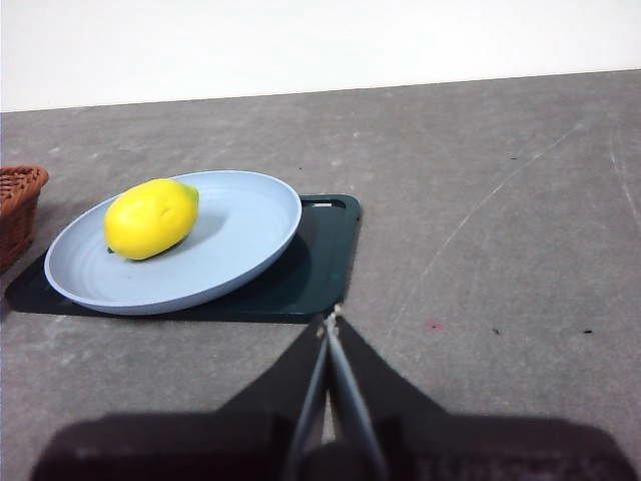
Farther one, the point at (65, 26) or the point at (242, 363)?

the point at (65, 26)

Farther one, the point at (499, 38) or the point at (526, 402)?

the point at (499, 38)

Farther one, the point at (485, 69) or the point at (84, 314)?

the point at (485, 69)

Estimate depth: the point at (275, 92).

around 74.6cm

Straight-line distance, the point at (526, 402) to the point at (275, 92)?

around 63.4cm

